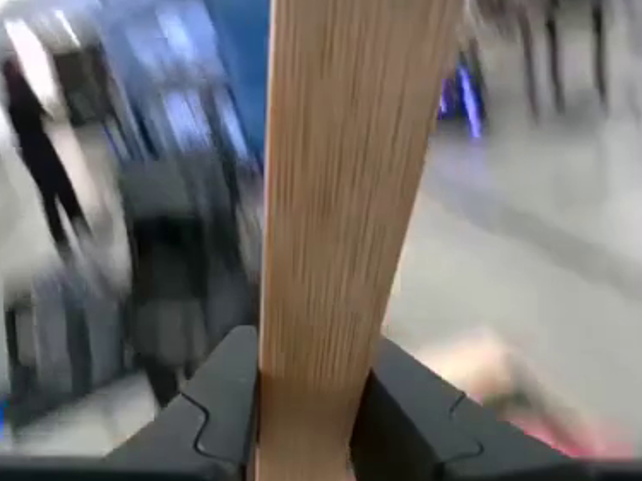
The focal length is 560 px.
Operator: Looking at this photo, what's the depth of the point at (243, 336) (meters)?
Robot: 0.10 m, roughly.
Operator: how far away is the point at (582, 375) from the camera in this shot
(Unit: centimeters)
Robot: Roughly 213 cm.
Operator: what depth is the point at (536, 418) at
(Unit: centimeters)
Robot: Somewhere near 73 cm.
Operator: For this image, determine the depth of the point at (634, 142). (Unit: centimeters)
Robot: 410 cm, roughly.
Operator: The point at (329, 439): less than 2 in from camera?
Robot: no
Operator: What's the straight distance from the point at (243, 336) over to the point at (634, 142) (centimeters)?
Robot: About 459 cm apart.
